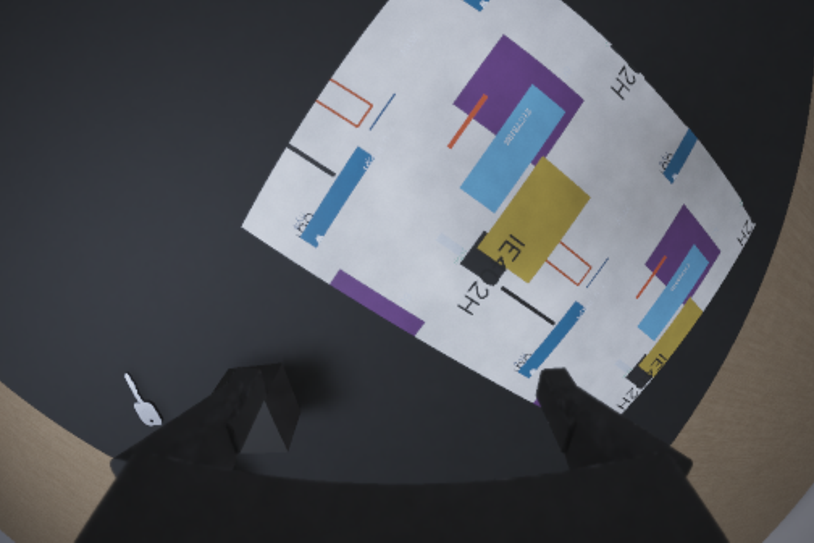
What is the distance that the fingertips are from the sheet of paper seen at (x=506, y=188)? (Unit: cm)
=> About 13.3 centimeters straight-line.
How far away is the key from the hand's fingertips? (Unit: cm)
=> Estimated at 25.0 centimeters.
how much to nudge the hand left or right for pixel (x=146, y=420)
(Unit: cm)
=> Estimate: 20.4 centimeters left.
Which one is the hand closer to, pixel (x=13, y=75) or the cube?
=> the cube
